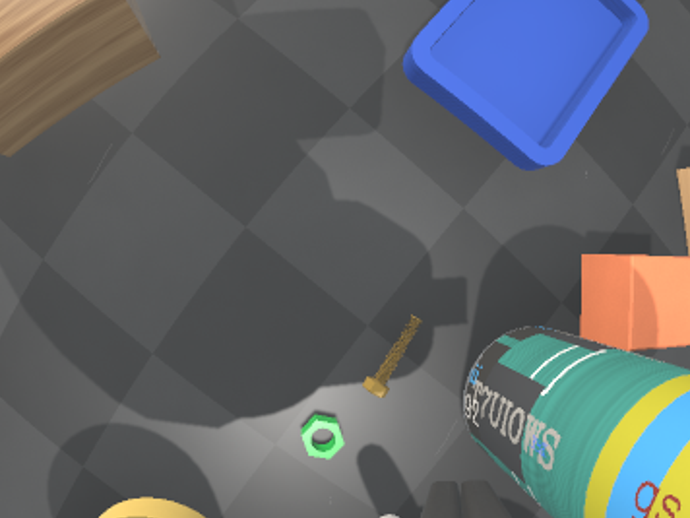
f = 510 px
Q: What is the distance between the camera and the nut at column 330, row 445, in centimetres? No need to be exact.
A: 17
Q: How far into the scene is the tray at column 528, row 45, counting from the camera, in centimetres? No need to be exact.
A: 17
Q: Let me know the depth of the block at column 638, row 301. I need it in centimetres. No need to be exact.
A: 15
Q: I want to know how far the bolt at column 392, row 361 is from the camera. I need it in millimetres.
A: 166
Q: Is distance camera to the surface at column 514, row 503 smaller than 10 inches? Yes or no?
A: Yes.
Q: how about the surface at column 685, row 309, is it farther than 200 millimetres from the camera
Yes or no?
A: No.
